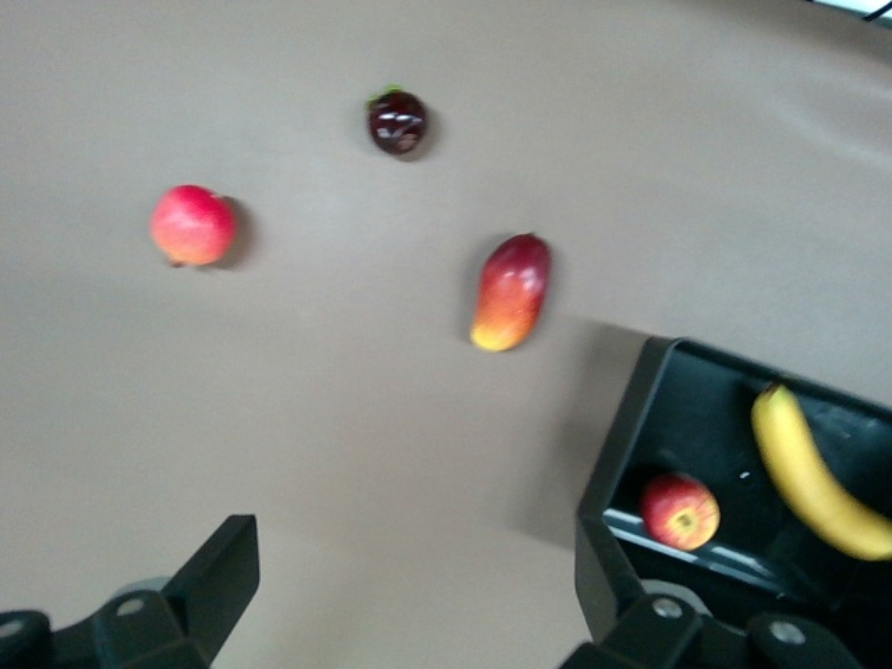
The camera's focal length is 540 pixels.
For the fingertips to be even with the apple at pixel [679, 509], the arm must advance 34.0 centimeters.
With the gripper as reference, the apple at pixel [679, 509] sits to the right.
